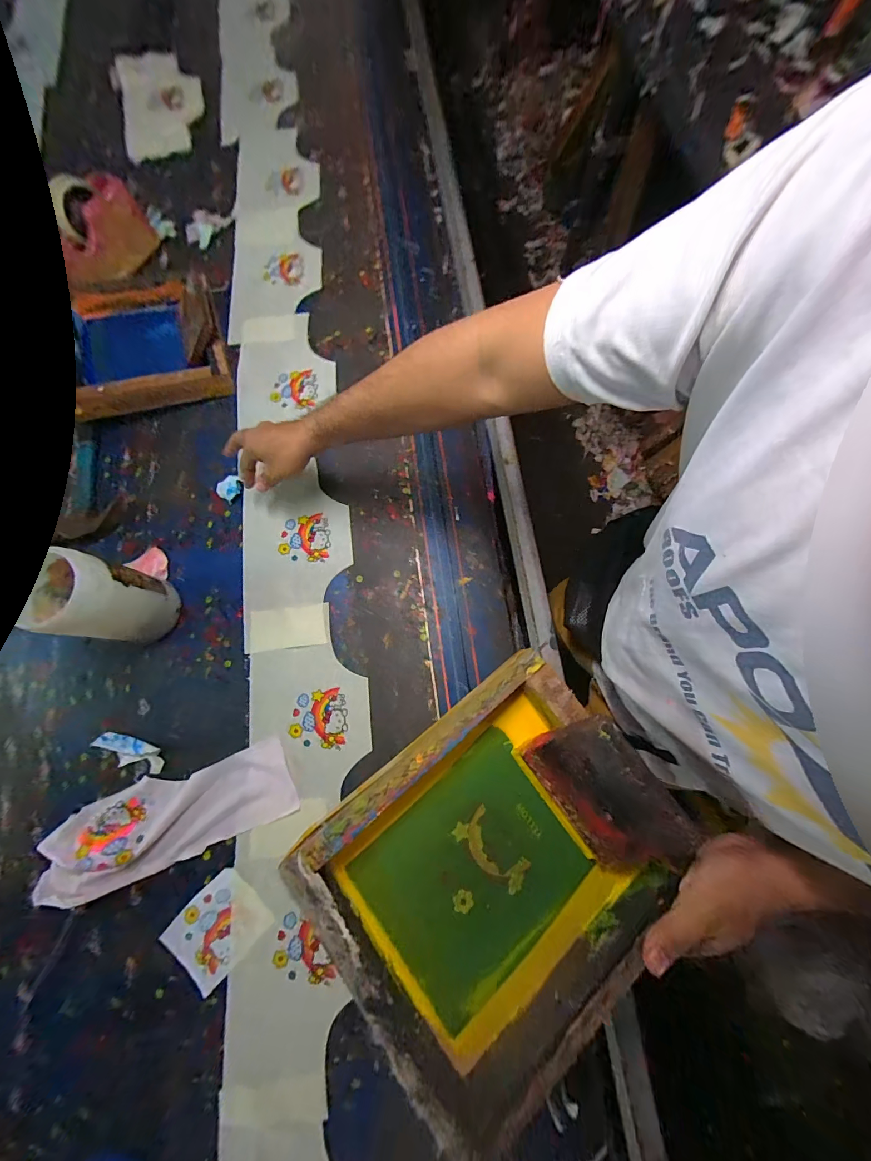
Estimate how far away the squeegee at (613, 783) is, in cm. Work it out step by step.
Endpoints: (566, 725), (679, 869)
True size: about 15.8 cm
Apparent size = sqrt((679 - 566)^2 + (869 - 725)^2) = 183 px
Focal length: about 380 px
Depth = focal length * true size / apparent size = 380 * 15.8 / 183 = 32.8 cm
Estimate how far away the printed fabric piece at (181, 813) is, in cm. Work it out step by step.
Endpoints: (31, 895), (293, 782)
True size: about 37.1 cm
Apparent size = sqrt((293 - 31)^2 + (895 - 782)^2) = 285 px
Depth = focal length * true size / apparent size = 380 * 37.1 / 285 = 49.5 cm
